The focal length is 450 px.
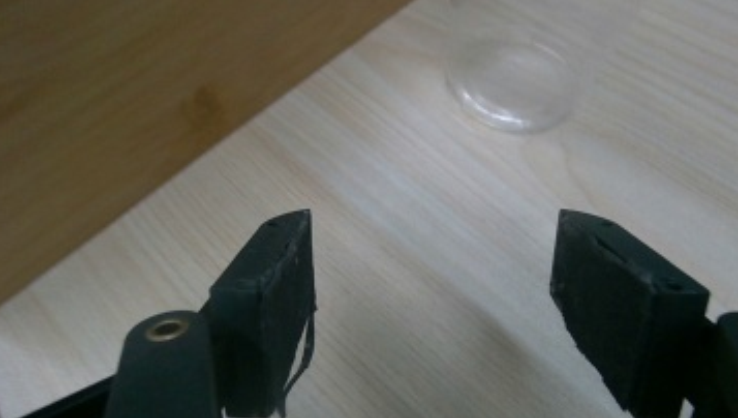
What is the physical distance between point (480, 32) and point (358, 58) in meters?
0.06

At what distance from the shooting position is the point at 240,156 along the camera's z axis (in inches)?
5.99

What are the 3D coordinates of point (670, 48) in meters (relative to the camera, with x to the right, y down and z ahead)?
(0.119, -0.063, 0.170)

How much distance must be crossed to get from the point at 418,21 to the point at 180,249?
4.93 inches

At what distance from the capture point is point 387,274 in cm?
13.0

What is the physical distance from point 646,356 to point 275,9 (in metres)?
0.13

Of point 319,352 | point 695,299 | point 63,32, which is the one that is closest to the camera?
point 695,299

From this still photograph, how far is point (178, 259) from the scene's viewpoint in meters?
0.14

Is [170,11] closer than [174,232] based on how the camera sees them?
Yes

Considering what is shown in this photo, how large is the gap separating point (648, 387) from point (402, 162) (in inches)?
3.86

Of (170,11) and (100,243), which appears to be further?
(100,243)

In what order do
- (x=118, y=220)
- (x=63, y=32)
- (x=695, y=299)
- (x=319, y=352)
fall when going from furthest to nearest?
1. (x=118, y=220)
2. (x=319, y=352)
3. (x=63, y=32)
4. (x=695, y=299)

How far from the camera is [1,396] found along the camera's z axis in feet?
0.39

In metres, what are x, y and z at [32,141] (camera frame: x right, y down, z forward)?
(-0.078, -0.016, 0.109)

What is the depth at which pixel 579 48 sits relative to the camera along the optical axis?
0.393 ft

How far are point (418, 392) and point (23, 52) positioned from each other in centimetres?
11.7

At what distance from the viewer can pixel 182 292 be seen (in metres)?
0.13

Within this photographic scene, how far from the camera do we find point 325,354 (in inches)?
4.70

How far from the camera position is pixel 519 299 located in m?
0.12

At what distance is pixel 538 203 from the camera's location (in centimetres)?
13.9

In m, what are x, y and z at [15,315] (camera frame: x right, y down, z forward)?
(-0.097, 0.029, 0.128)

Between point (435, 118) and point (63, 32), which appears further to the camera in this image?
point (435, 118)
